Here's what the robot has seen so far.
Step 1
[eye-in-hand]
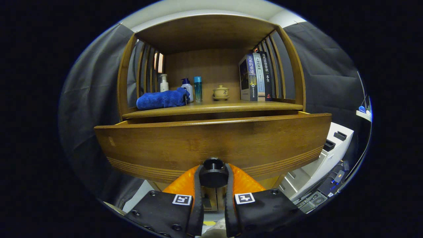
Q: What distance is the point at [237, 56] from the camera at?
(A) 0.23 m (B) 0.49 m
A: (B)
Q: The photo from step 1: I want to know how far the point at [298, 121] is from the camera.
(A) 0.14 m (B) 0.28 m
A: (A)
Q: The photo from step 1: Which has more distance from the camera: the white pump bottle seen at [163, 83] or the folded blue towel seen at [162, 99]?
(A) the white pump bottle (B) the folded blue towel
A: (A)
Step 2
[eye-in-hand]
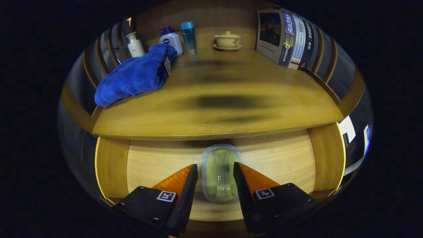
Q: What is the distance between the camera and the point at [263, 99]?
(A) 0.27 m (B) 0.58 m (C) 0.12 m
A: (C)
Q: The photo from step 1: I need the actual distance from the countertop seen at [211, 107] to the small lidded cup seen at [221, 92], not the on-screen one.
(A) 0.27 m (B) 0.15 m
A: (A)
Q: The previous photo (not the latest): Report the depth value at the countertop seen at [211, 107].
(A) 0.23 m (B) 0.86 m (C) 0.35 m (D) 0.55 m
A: (A)
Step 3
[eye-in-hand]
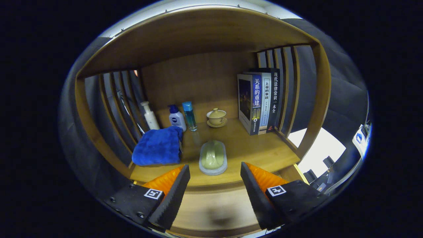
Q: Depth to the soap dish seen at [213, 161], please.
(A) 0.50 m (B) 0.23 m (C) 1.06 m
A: (B)
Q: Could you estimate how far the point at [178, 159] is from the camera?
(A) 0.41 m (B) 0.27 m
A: (B)
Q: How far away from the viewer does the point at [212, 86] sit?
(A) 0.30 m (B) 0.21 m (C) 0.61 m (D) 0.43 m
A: (D)
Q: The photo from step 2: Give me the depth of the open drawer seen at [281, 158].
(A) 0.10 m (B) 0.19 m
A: (B)
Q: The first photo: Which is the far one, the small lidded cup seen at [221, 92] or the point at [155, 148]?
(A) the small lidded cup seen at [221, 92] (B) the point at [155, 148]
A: (A)
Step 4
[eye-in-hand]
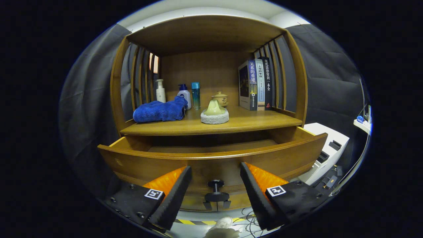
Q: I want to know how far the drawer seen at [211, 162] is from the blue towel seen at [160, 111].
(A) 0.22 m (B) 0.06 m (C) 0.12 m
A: (A)
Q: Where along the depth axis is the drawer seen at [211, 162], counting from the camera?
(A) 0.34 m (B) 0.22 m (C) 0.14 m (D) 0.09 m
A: (C)
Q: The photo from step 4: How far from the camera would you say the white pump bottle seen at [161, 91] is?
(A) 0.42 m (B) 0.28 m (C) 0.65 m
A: (A)
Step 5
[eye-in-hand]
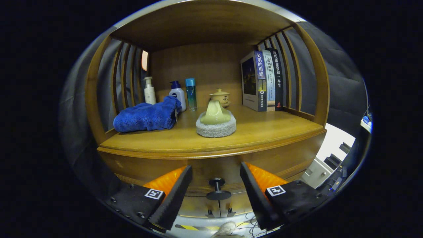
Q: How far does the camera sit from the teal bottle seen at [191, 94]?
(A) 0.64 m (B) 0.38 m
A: (B)
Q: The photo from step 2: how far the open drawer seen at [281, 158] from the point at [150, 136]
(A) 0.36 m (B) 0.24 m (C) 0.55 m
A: (B)
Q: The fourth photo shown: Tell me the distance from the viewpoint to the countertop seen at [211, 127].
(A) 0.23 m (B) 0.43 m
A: (A)
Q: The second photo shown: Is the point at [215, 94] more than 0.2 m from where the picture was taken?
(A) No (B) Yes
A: (A)
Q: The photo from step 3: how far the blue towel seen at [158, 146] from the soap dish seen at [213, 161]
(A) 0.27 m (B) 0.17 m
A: (B)
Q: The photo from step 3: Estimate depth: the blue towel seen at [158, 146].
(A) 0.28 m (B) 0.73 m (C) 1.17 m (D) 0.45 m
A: (A)
